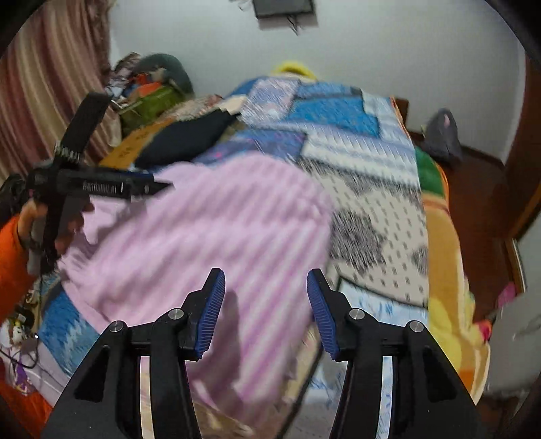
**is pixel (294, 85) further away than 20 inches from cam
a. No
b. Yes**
b.

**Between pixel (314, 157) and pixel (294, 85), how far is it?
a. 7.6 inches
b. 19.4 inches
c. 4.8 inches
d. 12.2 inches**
b.

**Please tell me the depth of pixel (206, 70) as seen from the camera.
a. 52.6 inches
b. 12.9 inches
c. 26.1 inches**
a.

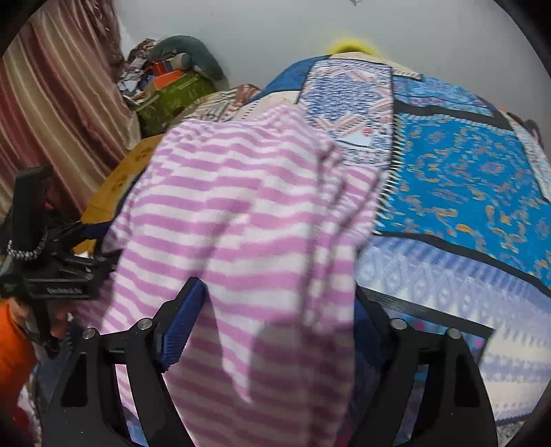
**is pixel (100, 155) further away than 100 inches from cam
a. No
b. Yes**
a.

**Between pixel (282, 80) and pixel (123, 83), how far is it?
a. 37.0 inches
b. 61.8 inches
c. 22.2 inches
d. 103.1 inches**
b.

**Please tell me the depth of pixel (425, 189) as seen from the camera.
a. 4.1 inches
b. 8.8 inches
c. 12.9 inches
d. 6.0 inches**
d.

